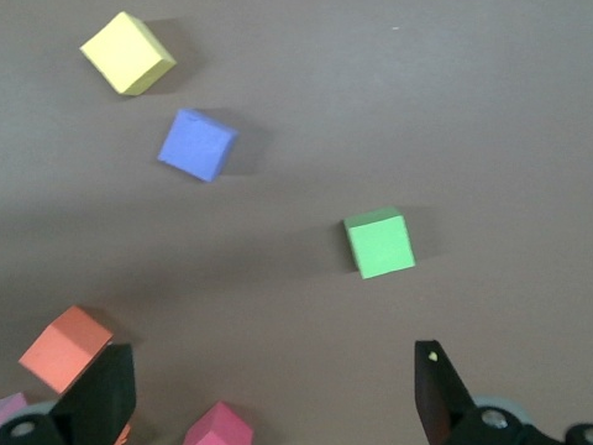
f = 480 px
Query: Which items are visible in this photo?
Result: The photo shows yellow, blue, green, orange and pink blocks, a partly visible purple object, and the black fingers of a gripper on a grey surface.
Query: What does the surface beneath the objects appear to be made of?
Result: The material cannot be determined with certainty, but it appears to be a smooth, matte grey surface.
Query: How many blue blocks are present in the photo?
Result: There is one blue block in the photo.
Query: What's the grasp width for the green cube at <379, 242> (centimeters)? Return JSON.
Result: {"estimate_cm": 6.5}
